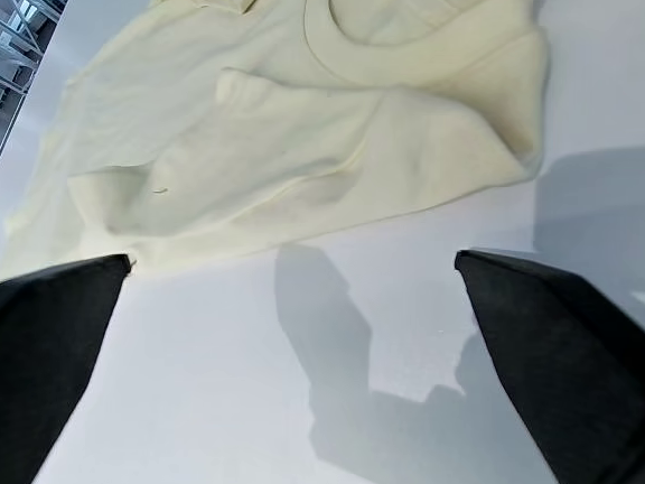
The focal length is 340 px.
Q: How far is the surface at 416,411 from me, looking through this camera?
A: Close to 106 mm.
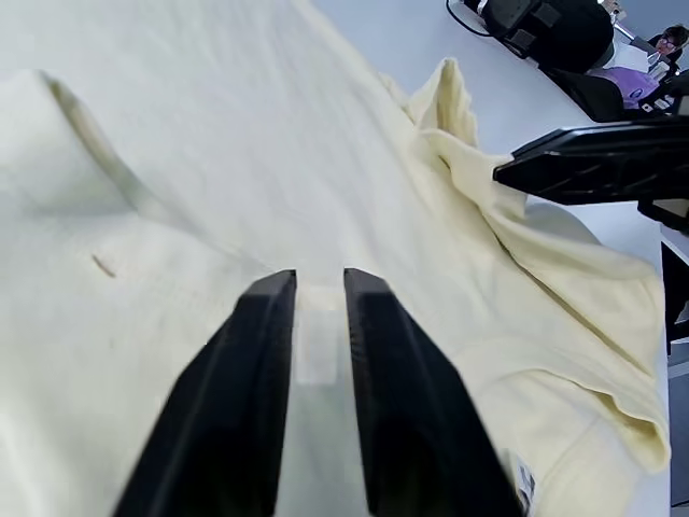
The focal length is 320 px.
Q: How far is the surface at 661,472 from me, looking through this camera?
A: Close to 152 mm.
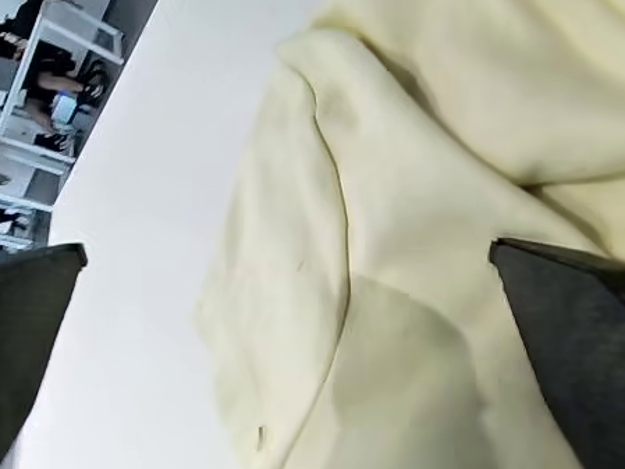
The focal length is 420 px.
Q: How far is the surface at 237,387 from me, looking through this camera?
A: Close to 175 mm.
